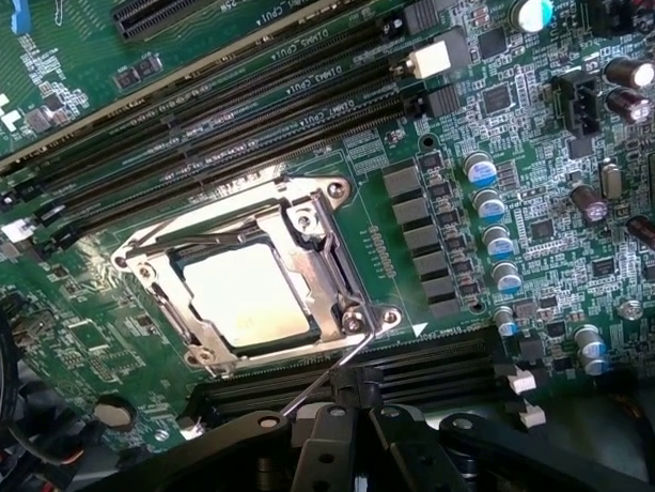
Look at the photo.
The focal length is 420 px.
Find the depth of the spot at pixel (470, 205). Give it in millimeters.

About 139 millimeters.

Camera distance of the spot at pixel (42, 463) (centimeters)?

About 20.7 centimeters from the camera.

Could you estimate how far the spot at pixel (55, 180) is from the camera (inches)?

5.9 inches or so.

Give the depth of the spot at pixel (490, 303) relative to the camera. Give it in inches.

Estimated at 6.2 inches.

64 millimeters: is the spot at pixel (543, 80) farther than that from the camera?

Yes.

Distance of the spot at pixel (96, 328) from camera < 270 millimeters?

Yes.

